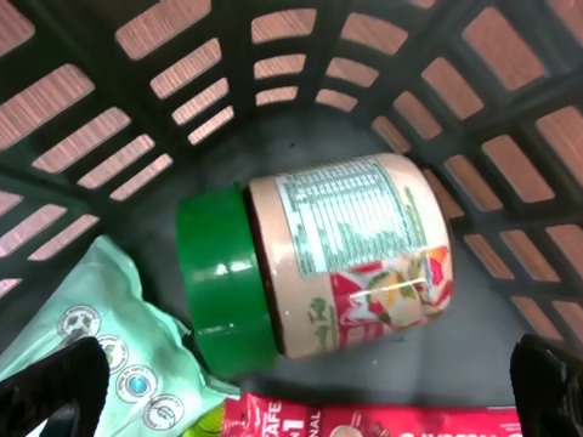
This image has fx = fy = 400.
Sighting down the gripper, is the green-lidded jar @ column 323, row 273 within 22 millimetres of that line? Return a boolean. True
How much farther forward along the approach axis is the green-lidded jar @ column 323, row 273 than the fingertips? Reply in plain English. The along-axis distance from the fingertips to the green-lidded jar @ column 323, row 273 works out to 0.9 inches.
